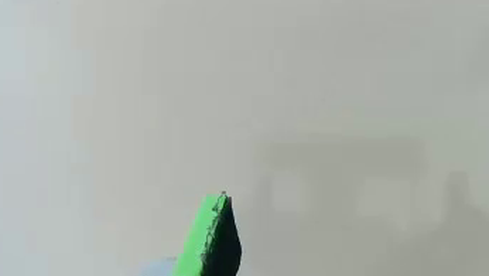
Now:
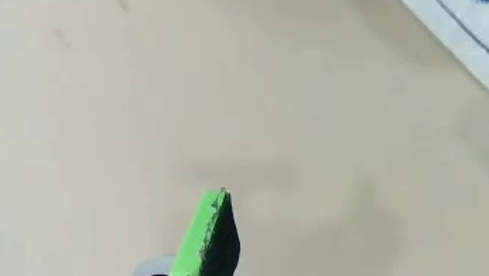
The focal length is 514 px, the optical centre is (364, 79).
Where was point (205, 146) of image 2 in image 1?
[324, 97]
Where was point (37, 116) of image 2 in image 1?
[102, 42]
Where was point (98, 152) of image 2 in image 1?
[175, 93]
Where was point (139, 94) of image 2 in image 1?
[239, 19]
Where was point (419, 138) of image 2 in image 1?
out of view
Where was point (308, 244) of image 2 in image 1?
[454, 249]
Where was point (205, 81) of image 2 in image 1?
[333, 8]
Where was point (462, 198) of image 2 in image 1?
out of view
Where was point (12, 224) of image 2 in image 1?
[55, 177]
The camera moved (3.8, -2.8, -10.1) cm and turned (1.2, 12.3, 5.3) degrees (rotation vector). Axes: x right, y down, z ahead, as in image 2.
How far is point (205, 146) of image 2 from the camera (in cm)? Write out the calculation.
In image 1: (324, 97)
Lens distortion: too large to triangulate
Estimated depth ≈ 34.9 cm
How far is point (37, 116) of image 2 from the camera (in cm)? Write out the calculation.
In image 1: (102, 42)
Lens distortion: too large to triangulate
Estimated depth ≈ 34.2 cm
